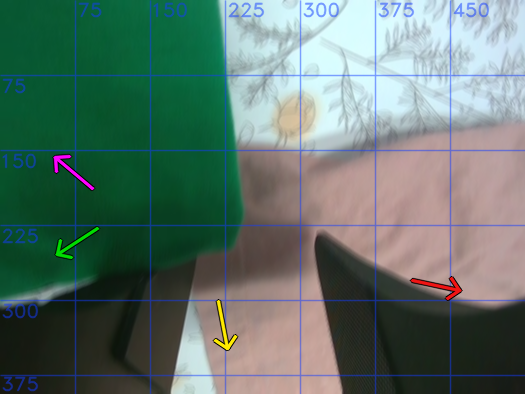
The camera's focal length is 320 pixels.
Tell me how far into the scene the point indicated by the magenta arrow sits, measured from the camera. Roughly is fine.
67 millimetres.

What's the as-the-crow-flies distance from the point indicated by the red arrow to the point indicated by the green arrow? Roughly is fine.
215 millimetres.

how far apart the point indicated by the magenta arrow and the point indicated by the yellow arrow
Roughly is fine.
149 millimetres.

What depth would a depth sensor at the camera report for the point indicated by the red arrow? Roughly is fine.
197 millimetres.

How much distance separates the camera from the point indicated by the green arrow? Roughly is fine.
79 millimetres.

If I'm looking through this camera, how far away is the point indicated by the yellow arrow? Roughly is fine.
181 millimetres.

